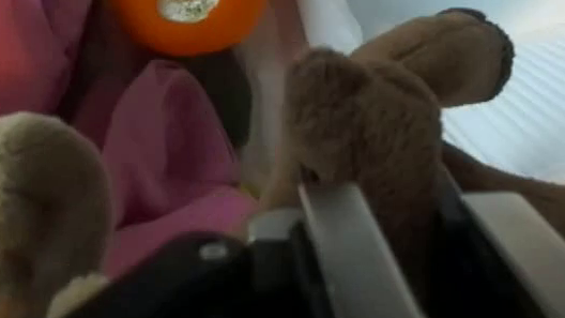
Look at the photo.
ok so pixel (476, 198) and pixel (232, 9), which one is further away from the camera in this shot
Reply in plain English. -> Pixel (232, 9) sits farther back.
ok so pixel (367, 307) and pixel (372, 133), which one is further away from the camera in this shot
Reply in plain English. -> Pixel (372, 133) sits farther back.
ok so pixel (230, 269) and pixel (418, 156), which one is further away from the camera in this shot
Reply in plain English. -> Pixel (418, 156) sits farther back.
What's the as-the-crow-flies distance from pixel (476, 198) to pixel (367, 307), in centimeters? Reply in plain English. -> 4.4 centimeters or so.
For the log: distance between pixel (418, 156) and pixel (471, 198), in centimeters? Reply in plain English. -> Somewhere around 1.1 centimeters.
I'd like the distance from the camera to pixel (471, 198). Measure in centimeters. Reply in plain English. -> I'd estimate 13.6 centimeters.
